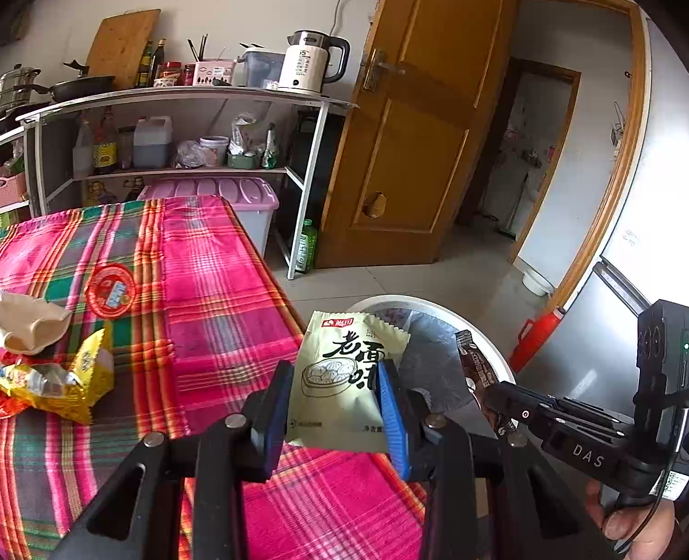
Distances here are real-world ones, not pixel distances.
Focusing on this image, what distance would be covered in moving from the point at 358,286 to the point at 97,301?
1129mm

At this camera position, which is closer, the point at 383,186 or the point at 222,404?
the point at 222,404

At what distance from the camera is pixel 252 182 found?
1.106 metres

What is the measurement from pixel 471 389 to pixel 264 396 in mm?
163

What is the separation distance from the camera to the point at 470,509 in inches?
1.56

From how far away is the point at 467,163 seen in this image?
1296mm

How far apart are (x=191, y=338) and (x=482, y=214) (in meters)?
3.227

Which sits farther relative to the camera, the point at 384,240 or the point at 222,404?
the point at 384,240

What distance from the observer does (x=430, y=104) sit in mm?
999

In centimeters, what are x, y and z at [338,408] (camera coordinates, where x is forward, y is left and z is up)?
(10.3, 0.2, -5.1)

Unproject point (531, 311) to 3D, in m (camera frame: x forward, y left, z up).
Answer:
(1.590, -1.275, -0.194)

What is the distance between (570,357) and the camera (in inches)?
19.11

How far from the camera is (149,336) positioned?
0.172 m

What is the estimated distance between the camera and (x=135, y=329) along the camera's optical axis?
173 millimetres

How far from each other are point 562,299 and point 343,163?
105.7 centimetres

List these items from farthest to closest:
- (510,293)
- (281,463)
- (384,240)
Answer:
(510,293)
(384,240)
(281,463)

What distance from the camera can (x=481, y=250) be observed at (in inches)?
87.30

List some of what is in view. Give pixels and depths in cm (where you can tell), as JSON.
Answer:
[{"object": "pale green food packet", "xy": [345, 383], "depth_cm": 11.0}, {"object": "red round lid", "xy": [109, 290], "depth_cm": 16.4}, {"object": "crumpled paper cup", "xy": [24, 328]}, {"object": "pink plaid tablecloth", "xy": [211, 301], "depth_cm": 22.4}, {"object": "yellow wrapper", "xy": [65, 383]}]
